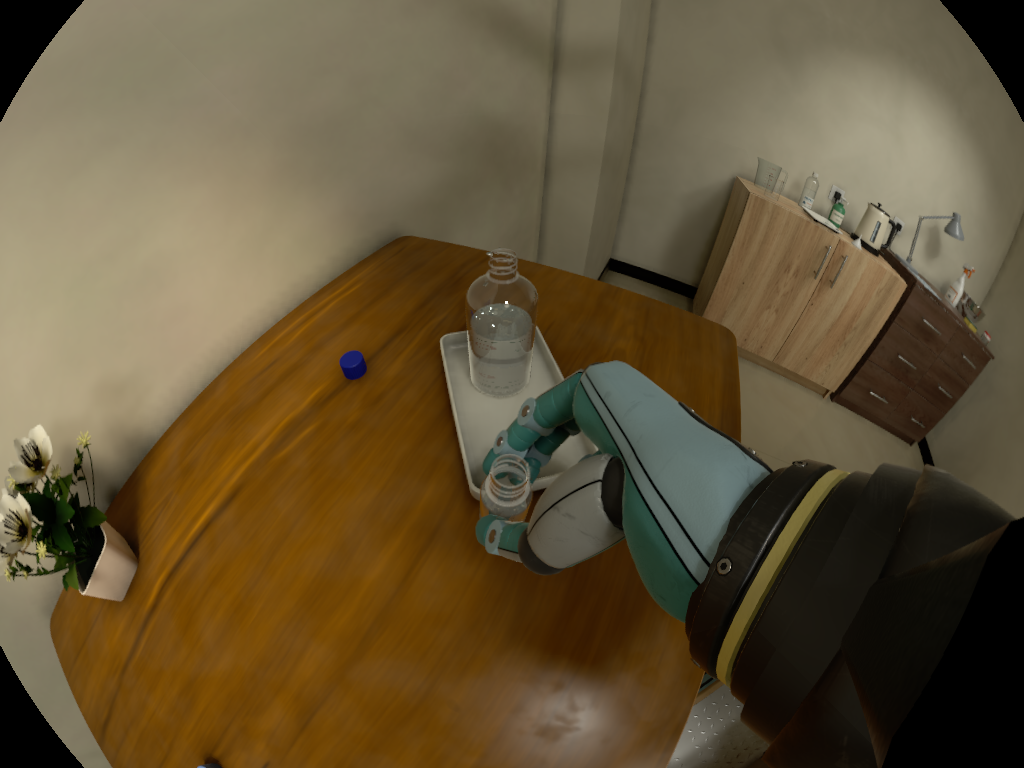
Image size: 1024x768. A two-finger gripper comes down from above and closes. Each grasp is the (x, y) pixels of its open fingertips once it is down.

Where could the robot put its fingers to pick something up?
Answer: [[335, 377], [375, 360]]

